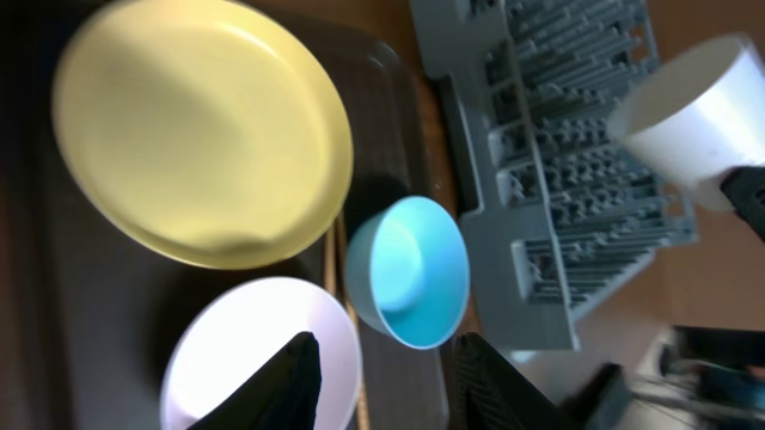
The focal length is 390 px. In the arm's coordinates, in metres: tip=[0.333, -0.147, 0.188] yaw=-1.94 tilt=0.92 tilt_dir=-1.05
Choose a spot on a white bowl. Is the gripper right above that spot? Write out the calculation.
White bowl: pixel (275, 308)
Where the gripper would land: (201, 321)
Offset right in the picture ≈ 0.059 m
Offset up in the picture ≈ 0.005 m
Picture right, in the arm's axes = (cos(yaw), sin(yaw)) = (cos(-1.94), sin(-1.94)) = (-0.361, -0.933)
Picture up, in the arm's axes = (-sin(yaw), cos(yaw)) = (0.933, -0.361)
Move = offset right × picture right + offset up × picture up = 0.059 × (-0.361, -0.933) + 0.005 × (0.933, -0.361) = (-0.017, -0.057) m
Goal = tip + move = (0.333, -0.147) + (-0.017, -0.057) = (0.316, -0.204) m
Distance to move = √((-0.017)² + (-0.057)²) = 0.059 m
Lined up (within 0.02 m)? 0.059 ≥ 0.02, so no
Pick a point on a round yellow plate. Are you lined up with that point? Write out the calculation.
Round yellow plate: pixel (200, 120)
Where the gripper would land: (201, 321)
Offset right in the picture ≈ -0.004 m
Offset up in the picture ≈ 0.132 m
Picture right, in the arm's axes = (cos(yaw), sin(yaw)) = (cos(-1.94), sin(-1.94)) = (-0.361, -0.933)
Picture up, in the arm's axes = (-sin(yaw), cos(yaw)) = (0.933, -0.361)
Move = offset right × picture right + offset up × picture up = -0.004 × (-0.361, -0.933) + 0.132 × (0.933, -0.361) = (0.125, -0.044) m
Goal = tip + move = (0.333, -0.147) + (0.125, -0.044) = (0.458, -0.191) m
Distance to move = √(0.125² + (-0.044)²) = 0.133 m
Lined up (within 0.02 m)? 0.133 ≥ 0.02, so no
